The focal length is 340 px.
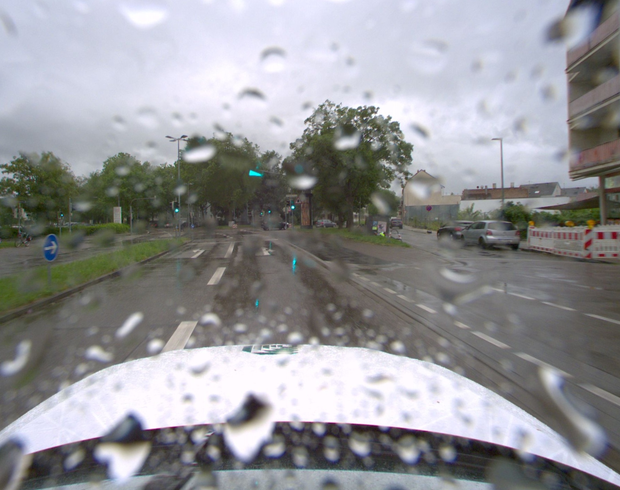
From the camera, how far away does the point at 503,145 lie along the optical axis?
83.3 ft

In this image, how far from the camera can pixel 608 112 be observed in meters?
18.3

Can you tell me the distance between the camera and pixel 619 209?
21174 mm

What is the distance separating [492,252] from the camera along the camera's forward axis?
16060 mm

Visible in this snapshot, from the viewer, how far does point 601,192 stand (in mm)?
21494

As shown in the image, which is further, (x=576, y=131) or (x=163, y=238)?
(x=576, y=131)

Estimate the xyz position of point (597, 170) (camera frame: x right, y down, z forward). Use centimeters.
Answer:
(1412, -379, 1876)

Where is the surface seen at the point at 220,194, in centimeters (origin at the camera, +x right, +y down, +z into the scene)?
(-1896, -1040, 6755)

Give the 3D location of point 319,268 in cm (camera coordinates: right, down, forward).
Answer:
(19, 69, 1053)

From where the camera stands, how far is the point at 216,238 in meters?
28.6

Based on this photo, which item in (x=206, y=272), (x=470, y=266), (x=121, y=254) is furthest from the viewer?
(x=121, y=254)

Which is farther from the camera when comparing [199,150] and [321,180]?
[199,150]

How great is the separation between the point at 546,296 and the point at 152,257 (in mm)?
13062

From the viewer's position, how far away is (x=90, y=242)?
7177 millimetres

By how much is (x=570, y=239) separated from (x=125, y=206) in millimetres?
64444

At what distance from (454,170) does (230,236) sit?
23.8m

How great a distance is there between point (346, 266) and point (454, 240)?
15217mm

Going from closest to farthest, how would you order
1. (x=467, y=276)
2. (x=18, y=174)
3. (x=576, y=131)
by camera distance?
1. (x=467, y=276)
2. (x=576, y=131)
3. (x=18, y=174)

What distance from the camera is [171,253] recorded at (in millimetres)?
17877

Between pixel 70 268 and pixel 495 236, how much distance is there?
720 inches

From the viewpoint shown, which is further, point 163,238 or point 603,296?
point 163,238

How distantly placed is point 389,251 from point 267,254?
17.3 ft

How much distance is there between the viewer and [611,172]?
20222 mm
